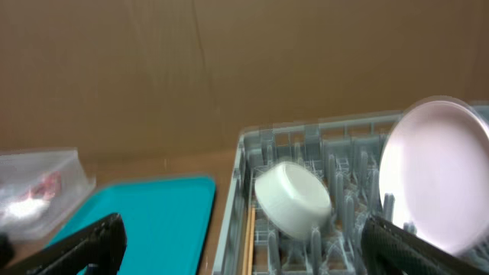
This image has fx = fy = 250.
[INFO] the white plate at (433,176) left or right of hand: right
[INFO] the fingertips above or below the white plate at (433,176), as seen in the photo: below
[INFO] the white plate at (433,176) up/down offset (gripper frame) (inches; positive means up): -4
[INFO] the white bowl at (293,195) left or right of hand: right
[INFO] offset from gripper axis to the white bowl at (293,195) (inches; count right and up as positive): [3, -5]
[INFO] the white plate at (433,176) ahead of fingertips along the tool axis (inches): 8
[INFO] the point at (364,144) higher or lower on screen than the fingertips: higher
